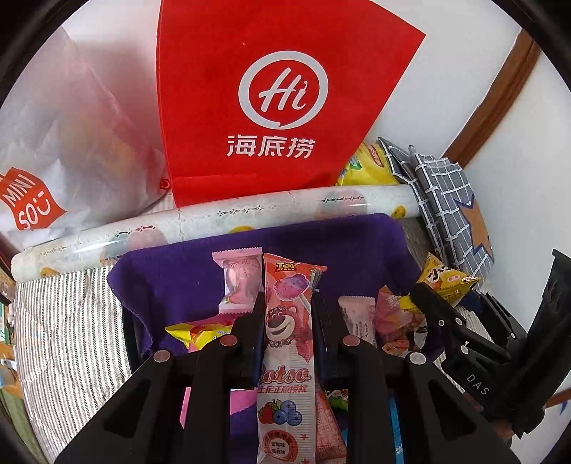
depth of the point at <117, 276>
approximately 15.4 cm

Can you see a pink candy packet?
yes

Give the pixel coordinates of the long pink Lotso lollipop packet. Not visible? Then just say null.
<287, 343>

